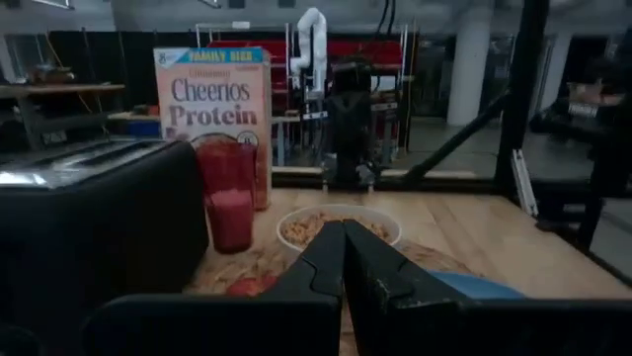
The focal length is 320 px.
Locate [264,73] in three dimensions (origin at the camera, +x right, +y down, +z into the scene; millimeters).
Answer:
(-102, -202, 601)

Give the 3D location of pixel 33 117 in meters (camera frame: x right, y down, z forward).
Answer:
(-2.841, -0.636, 3.151)

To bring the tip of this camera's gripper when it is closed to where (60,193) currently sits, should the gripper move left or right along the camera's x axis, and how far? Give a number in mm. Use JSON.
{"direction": "left", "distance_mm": 201}

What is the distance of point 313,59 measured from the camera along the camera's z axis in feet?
9.314

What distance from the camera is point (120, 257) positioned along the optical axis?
27.2 centimetres

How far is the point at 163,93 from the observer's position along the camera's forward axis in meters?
0.608

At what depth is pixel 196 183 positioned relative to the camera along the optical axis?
425 millimetres

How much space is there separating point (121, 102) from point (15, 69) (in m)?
1.100

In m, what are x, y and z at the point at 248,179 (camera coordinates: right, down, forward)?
(-0.103, -0.002, 0.474)

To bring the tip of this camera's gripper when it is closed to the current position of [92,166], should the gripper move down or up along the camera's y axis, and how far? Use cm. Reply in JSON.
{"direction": "up", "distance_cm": 3.2}

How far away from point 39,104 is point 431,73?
5.311 metres

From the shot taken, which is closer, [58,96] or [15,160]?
[15,160]

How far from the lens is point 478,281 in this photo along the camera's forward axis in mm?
355

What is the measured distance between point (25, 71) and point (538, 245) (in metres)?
5.095

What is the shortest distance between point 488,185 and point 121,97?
4.696 metres

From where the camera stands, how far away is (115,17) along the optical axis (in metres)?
4.402

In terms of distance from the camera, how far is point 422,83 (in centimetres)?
531.2

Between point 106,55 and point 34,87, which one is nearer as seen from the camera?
point 34,87

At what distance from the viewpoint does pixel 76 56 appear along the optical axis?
418.4 centimetres

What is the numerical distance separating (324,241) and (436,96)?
5.834 meters

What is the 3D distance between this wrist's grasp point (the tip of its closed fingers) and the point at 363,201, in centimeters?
61.0

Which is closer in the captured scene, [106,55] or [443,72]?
[106,55]

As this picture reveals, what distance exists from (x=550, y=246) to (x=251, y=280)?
1.663 ft

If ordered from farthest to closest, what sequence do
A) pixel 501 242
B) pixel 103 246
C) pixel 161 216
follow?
pixel 501 242 > pixel 161 216 > pixel 103 246

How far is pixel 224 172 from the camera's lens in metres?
0.449

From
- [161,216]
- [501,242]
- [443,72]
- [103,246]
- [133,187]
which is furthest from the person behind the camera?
[443,72]

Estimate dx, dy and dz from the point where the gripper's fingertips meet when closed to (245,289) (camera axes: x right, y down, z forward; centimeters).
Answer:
(-6.9, 6.8, 14.7)
